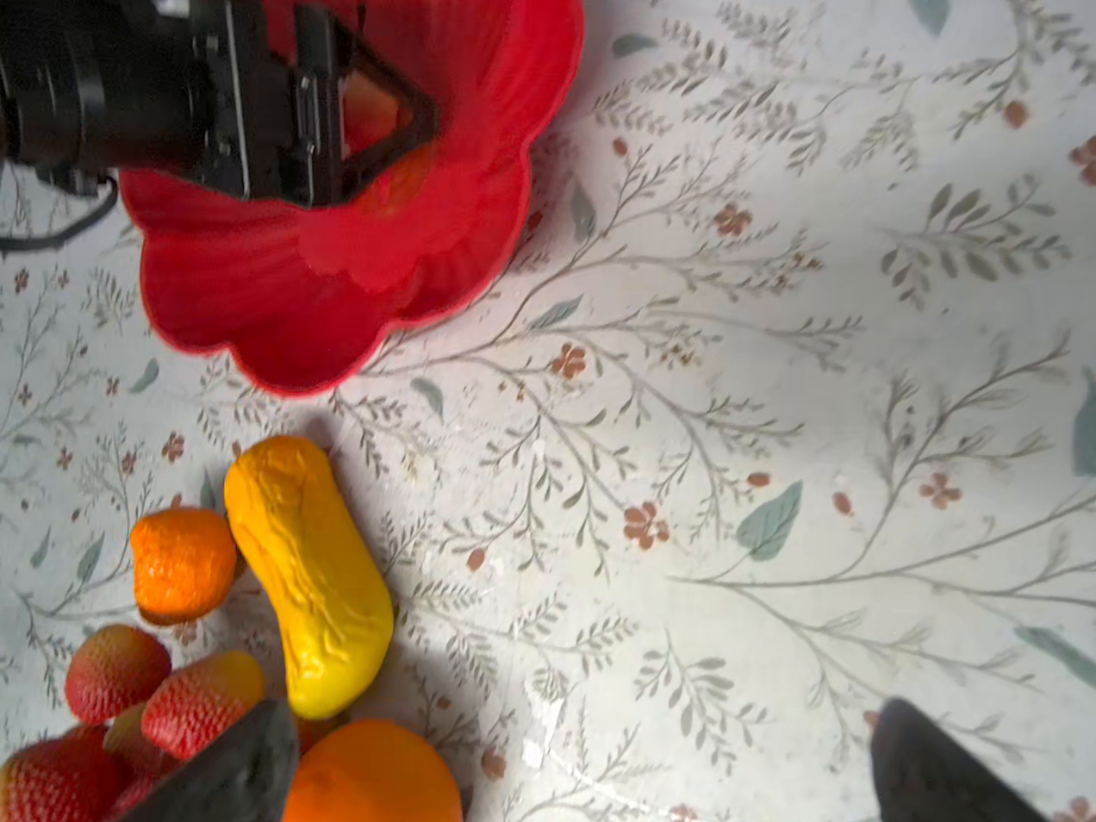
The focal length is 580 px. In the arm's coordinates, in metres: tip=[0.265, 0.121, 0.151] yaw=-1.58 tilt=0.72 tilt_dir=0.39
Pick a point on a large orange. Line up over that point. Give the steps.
Large orange: pixel (370, 820)
Going straight down, the gripper lands at: (698, 606)
Offset right in the image ≈ -0.107 m
Offset up in the image ≈ -0.064 m
Image right, in the arm's axes = (cos(yaw), sin(yaw)) = (cos(-1.58), sin(-1.58)) = (-0.009, -1.000)
Image up, in the arm's axes = (-sin(yaw), cos(yaw)) = (1.000, -0.009)
Move = offset right × image right + offset up × image up = -0.107 × (-0.009, -1.000) + (-0.064) × (1.000, -0.009) = (-0.063, 0.108) m
Goal = tip + move = (0.265, 0.121) + (-0.063, 0.108) = (0.202, 0.229) m
Length of the move = √((-0.063)² + 0.108²) = 0.125 m
Lined up already (within 0.02 m)? 0.125 ≥ 0.02, so no
